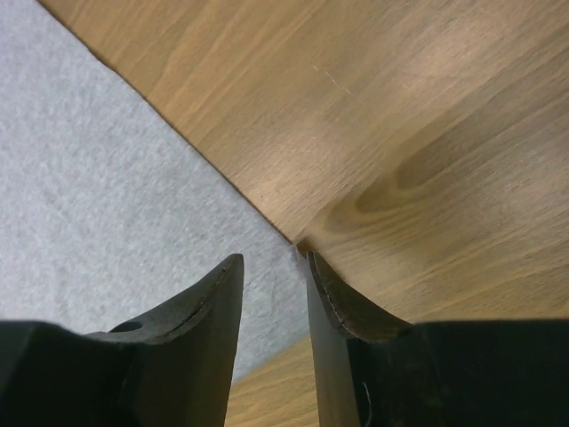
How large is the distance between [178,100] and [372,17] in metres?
0.11

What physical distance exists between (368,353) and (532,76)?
0.15 m

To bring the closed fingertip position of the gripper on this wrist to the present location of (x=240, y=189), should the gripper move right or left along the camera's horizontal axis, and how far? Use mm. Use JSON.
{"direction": "left", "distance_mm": 21}

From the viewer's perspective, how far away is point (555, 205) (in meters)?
0.15

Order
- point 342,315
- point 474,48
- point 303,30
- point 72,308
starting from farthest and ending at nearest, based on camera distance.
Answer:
point 72,308, point 303,30, point 474,48, point 342,315

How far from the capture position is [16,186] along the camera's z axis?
0.897ft

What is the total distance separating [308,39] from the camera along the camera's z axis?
169 millimetres

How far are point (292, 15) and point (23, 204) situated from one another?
25.3cm

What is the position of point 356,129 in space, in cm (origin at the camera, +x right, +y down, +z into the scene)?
(3.4, -4.2, 17.1)

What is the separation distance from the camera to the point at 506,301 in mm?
166

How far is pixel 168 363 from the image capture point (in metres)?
0.06

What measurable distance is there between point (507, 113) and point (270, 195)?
118 mm

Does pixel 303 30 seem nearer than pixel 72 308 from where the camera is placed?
Yes

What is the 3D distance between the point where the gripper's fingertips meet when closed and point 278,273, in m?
0.06

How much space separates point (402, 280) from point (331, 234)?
0.04m

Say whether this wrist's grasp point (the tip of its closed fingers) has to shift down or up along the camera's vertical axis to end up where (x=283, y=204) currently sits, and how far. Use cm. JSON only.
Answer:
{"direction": "up", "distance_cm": 2.6}

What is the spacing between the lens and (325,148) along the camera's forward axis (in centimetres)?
17.9

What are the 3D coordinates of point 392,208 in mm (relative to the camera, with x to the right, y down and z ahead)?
(53, -4, 174)

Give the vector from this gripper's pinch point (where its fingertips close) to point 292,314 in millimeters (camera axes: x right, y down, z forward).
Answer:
(9, 40, 62)

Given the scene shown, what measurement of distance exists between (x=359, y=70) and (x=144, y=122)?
0.13 m

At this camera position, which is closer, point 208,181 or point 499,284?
point 499,284

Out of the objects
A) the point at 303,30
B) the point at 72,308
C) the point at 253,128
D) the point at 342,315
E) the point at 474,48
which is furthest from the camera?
the point at 72,308

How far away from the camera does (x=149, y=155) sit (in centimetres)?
21.9

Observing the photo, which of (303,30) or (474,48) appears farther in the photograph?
(303,30)

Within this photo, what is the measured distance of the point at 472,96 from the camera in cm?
15.0

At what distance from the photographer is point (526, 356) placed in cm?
3.2

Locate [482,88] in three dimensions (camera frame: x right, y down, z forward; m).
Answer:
(0.084, -0.054, 0.148)
